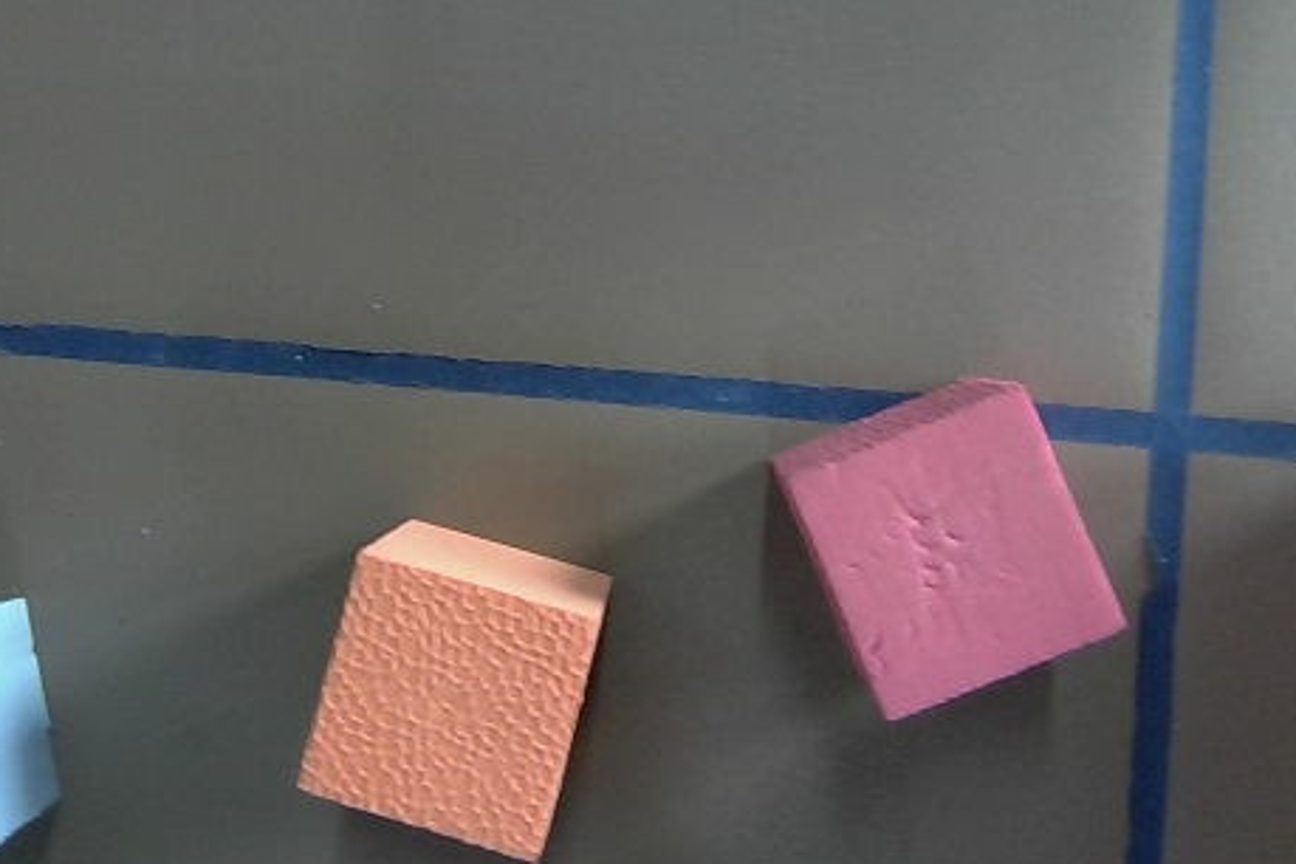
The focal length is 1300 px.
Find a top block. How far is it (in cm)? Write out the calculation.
Pixel: (961, 574)
Edge pixels: (829, 593), (1068, 491)
Apparent size = √((1068 − 829)² + (593 − 491)²) = 260 px
Real size ≈ 6.0 cm
Depth = focal length × real size / apparent size = 1300 × 6.0 / 260 = 30.0 cm
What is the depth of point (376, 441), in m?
0.376
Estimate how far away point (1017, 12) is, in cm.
36.5
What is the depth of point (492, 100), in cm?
37.7
